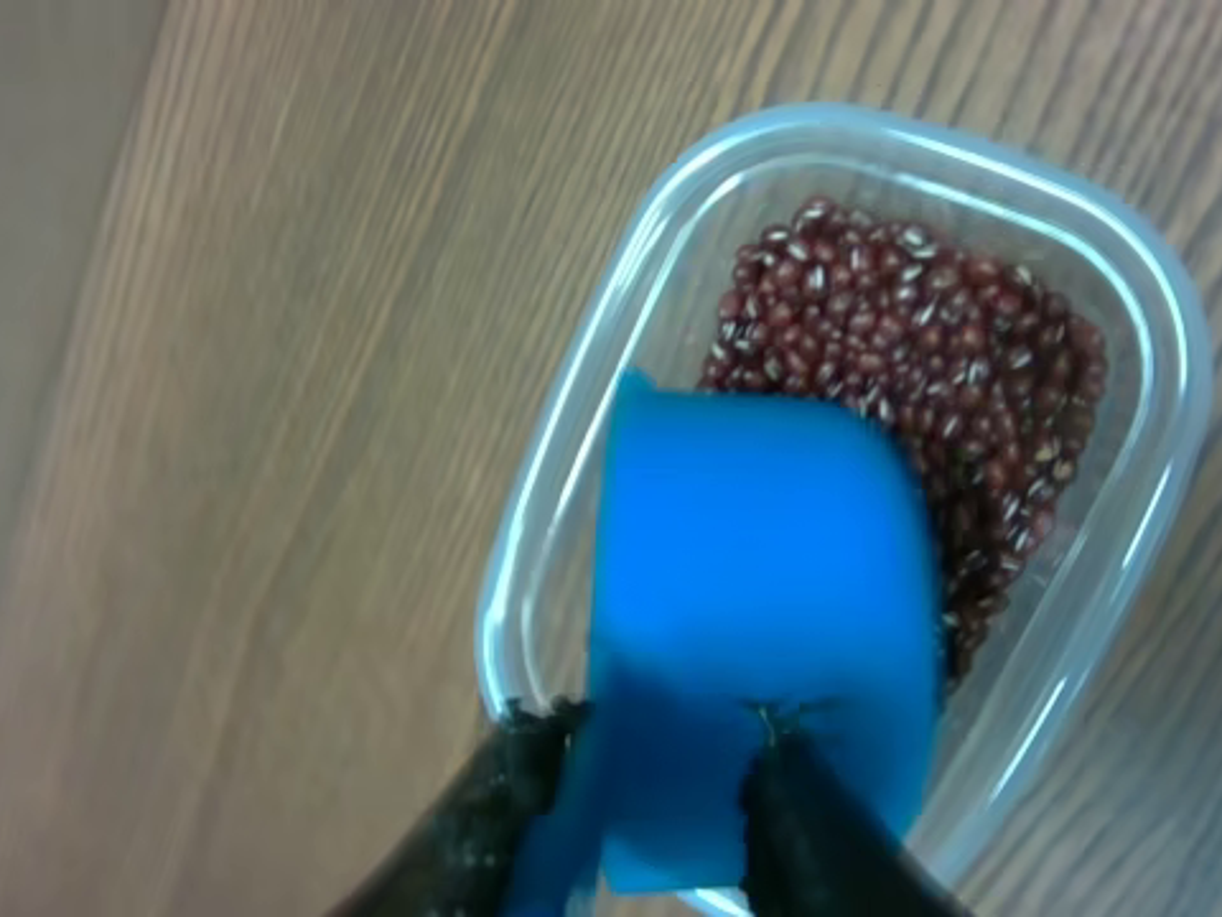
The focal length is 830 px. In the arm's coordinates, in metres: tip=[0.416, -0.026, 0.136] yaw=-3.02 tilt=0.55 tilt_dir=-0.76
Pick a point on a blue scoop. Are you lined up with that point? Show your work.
Blue scoop: at (765, 571)
Spot straight below the gripper: (689, 738)
Error right in the picture ~ 0.006 m
Error up in the picture ~ 0.019 m
Picture right, in the arm's axes = (cos(yaw), sin(yaw)) = (cos(-3.02), sin(-3.02)) = (-0.993, -0.121)
Picture up, in the arm's axes = (-sin(yaw), cos(yaw)) = (0.121, -0.993)
Move = error right * picture right + error up * picture up = 0.006 * (-0.993, -0.121) + 0.019 * (0.121, -0.993) = (-0.004, -0.020) m
New position = tip + move = (0.416, -0.026) + (-0.004, -0.020) = (0.412, -0.046) m
Distance to move = sqrt((-0.004)**2 + (-0.020)**2) = 0.02040 m
Lined up (within 0.02 m)? 0.02040 >= 0.02, so no
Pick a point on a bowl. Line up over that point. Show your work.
Bowl: at (899, 166)
Spot straight below the gripper: (689, 738)
Error right in the picture ~ 0.017 m
Error up in the picture ~ 0.090 m
Picture right, in the arm's axes = (cos(yaw), sin(yaw)) = (cos(-3.02), sin(-3.02)) = (-0.993, -0.121)
Picture up, in the arm's axes = (-sin(yaw), cos(yaw)) = (0.121, -0.993)
Move = error right * picture right + error up * picture up = 0.017 * (-0.993, -0.121) + 0.090 * (0.121, -0.993) = (-0.006, -0.091) m
New position = tip + move = (0.416, -0.026) + (-0.006, -0.091) = (0.410, -0.117) m
Distance to move = sqrt((-0.006)**2 + (-0.091)**2) = 0.091 m
Lined up before the move (within 0.02 m)? 0.091 >= 0.02, so no
